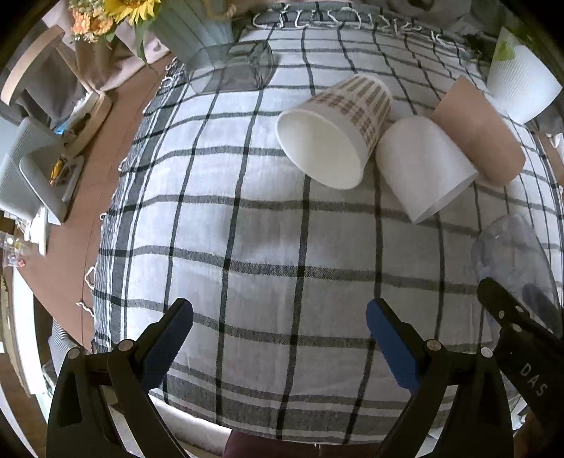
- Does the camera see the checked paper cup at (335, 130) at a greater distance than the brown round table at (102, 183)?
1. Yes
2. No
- 2
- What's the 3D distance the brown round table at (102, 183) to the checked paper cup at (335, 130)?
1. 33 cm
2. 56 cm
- 1
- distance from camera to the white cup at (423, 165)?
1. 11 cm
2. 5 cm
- 1
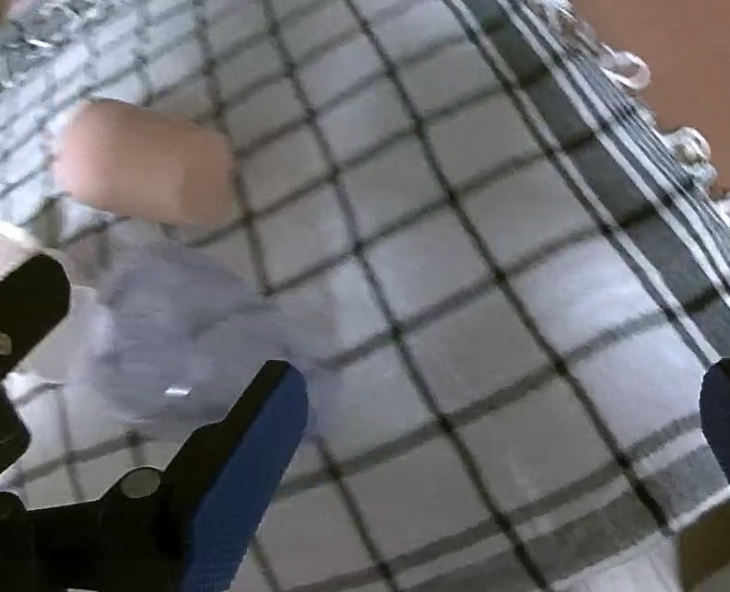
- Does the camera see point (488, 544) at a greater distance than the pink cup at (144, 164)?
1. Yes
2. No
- 2
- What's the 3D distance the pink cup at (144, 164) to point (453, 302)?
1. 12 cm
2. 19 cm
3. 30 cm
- 2
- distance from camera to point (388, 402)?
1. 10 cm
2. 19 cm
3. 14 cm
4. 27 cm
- 4
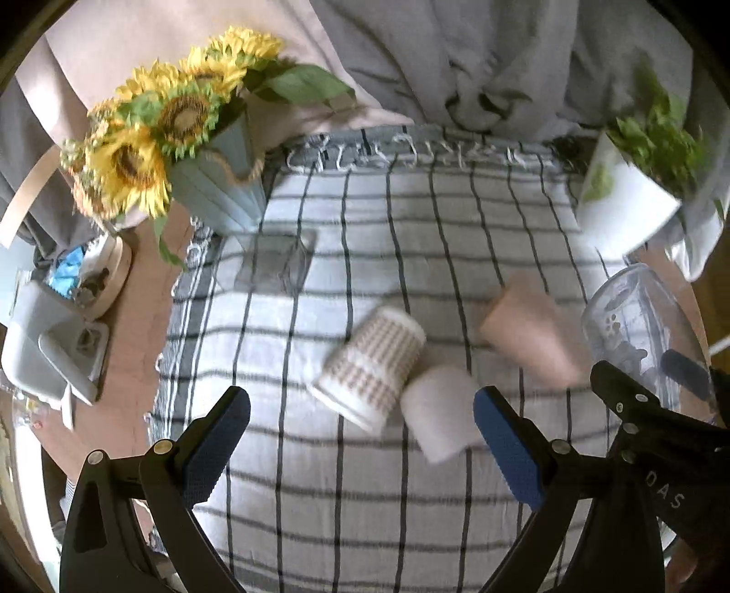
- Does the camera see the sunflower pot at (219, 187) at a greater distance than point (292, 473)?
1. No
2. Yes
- 2
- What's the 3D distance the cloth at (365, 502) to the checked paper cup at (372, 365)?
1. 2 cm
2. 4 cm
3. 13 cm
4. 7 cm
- 3
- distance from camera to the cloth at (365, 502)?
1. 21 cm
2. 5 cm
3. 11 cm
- 1
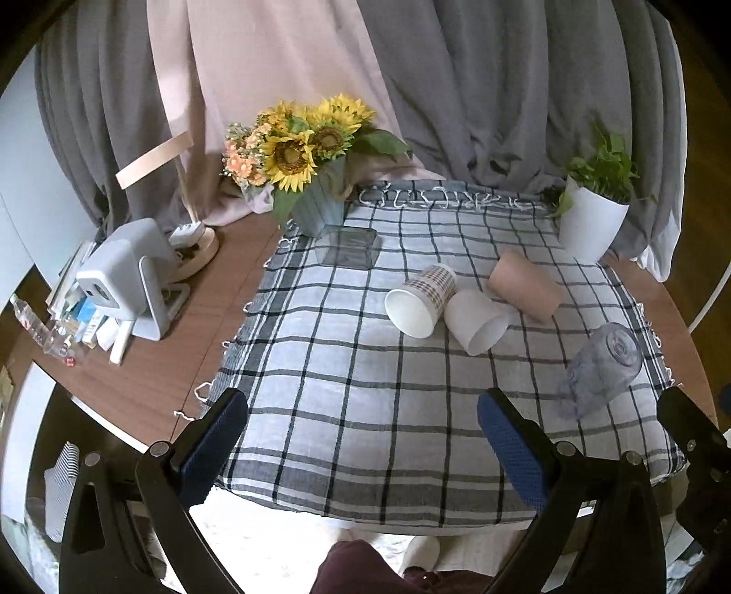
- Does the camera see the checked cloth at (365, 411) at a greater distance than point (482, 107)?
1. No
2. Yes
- 1
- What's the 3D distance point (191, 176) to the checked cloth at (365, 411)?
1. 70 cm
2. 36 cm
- 1
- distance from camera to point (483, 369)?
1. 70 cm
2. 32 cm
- 2
